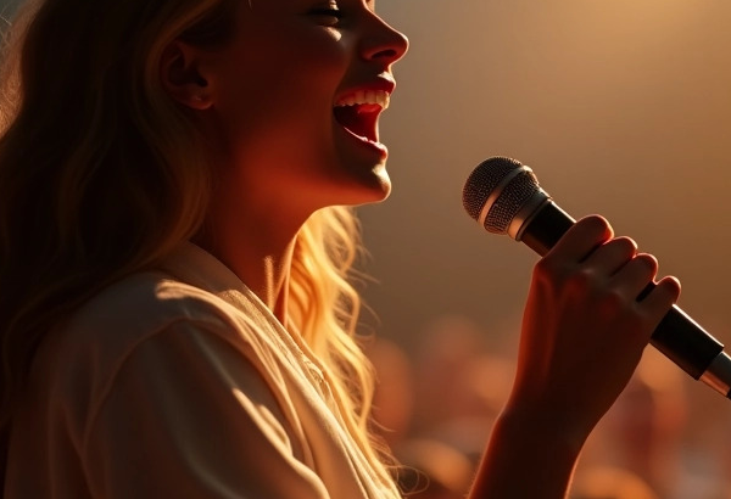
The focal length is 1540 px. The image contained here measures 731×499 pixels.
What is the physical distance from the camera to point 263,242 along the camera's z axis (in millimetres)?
1503

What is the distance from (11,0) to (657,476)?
12.4ft

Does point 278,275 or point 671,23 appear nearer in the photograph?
point 278,275

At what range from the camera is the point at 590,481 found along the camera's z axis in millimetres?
4192

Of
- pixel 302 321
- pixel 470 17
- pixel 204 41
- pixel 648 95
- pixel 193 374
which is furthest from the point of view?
pixel 648 95

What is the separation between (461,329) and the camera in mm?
9756

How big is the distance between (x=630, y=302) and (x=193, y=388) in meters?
0.37

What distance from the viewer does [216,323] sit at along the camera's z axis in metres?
1.25

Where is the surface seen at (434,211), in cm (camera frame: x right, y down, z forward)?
(43, -24, 955)

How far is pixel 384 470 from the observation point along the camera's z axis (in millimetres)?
1505

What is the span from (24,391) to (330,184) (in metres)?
0.34

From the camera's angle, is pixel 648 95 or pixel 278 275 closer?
pixel 278 275

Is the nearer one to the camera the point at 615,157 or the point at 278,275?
the point at 278,275

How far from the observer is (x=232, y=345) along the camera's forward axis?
1258 mm

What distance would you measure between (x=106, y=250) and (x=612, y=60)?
326 inches

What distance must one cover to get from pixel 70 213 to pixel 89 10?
219 mm

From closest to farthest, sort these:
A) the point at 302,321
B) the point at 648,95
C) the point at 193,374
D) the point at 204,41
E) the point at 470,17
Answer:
the point at 193,374 → the point at 204,41 → the point at 302,321 → the point at 470,17 → the point at 648,95

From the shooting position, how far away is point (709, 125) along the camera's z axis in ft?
32.7

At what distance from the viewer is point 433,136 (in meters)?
8.83

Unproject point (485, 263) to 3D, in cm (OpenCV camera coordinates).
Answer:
(81, 9, 1038)

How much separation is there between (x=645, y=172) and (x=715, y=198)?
0.56 meters

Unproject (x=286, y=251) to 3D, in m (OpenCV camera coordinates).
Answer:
(-0.08, 0.00, 1.55)

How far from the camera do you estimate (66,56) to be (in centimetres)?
147
